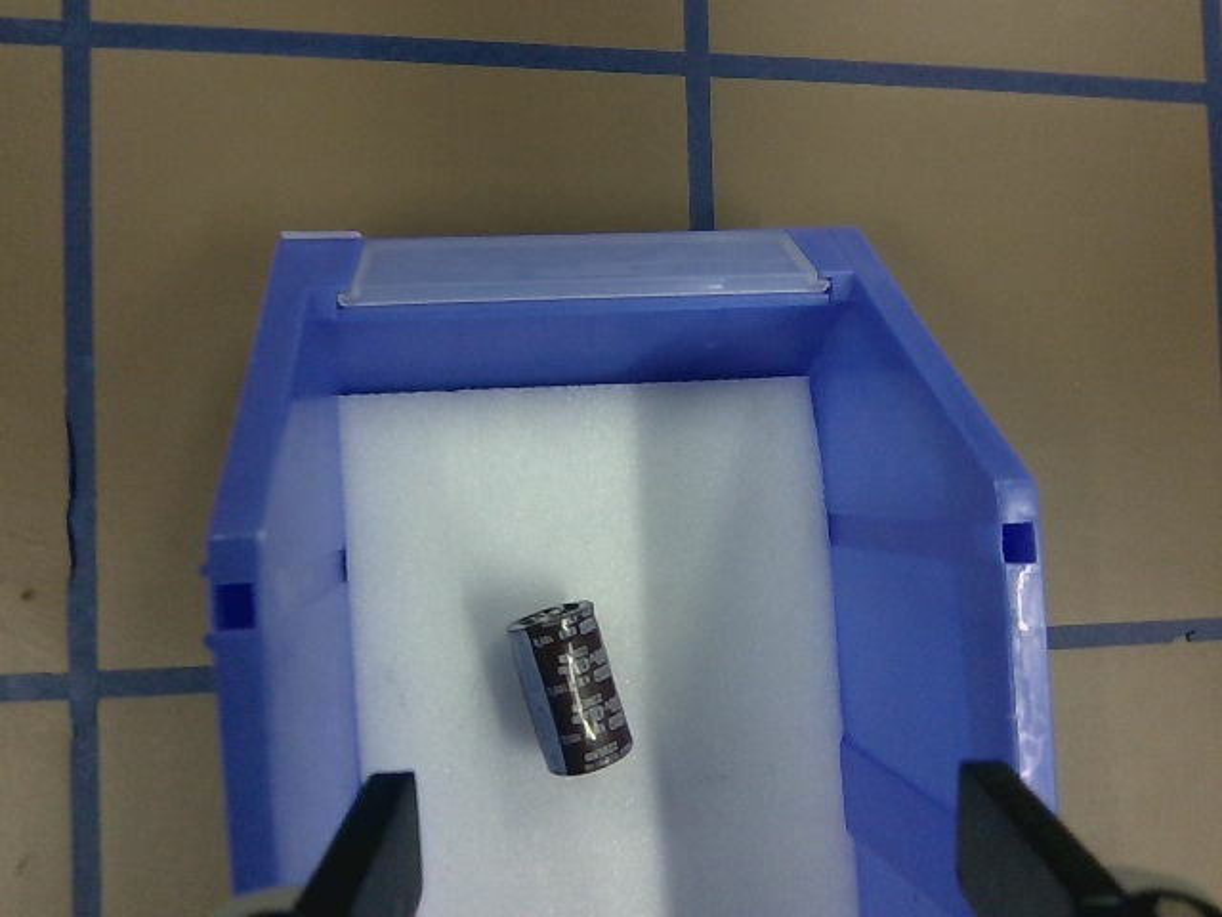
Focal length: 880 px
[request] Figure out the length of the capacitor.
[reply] 2.1 inches
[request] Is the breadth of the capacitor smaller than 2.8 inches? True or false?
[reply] true
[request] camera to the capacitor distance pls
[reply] 11.3 inches
